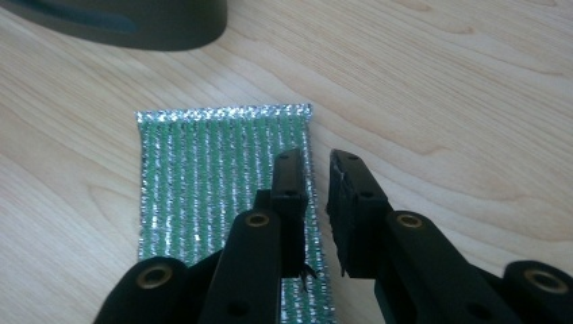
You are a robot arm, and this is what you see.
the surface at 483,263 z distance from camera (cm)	15.3
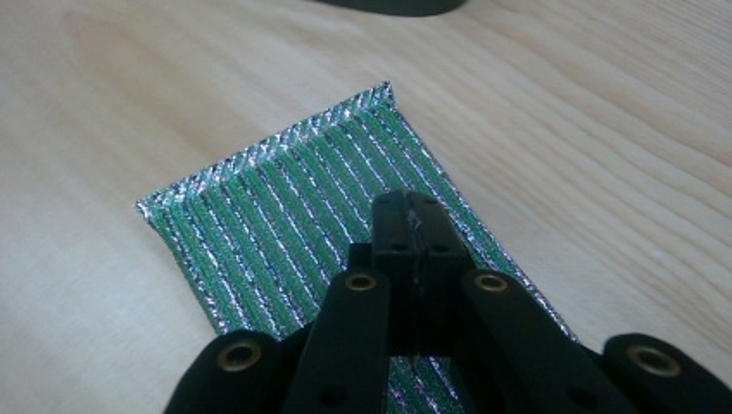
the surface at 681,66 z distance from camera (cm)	16.2
